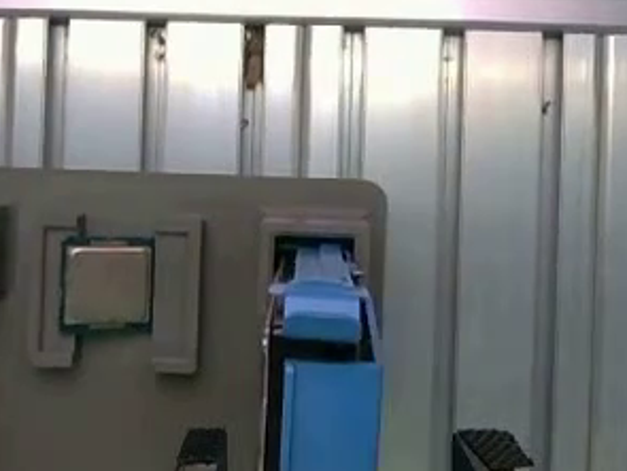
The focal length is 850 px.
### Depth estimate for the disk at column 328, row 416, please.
18.3 cm

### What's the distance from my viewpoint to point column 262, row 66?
33.7 cm

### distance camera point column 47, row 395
33.6 cm

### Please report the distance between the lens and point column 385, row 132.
33.7 cm

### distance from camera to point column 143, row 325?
33.1 cm

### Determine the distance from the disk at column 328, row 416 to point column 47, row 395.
18.8 cm

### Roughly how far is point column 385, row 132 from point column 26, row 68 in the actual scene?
14.8 cm

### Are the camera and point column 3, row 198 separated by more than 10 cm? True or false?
True

